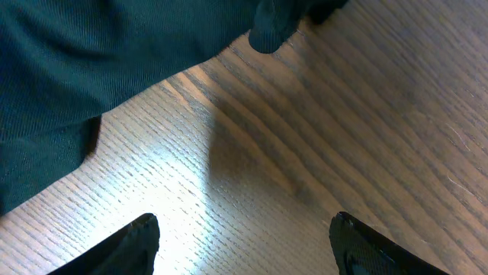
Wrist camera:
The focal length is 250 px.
In the image from the wrist camera, what shift lines the gripper up on the black garment near x=88, y=50? Use mm. Leave out the unit. Count right and up as positive.
Answer: -76, +58
Distance the end effector must still advance to draw even with the black garment near x=88, y=50? Use mm. Leave out the unit.
Answer: 55
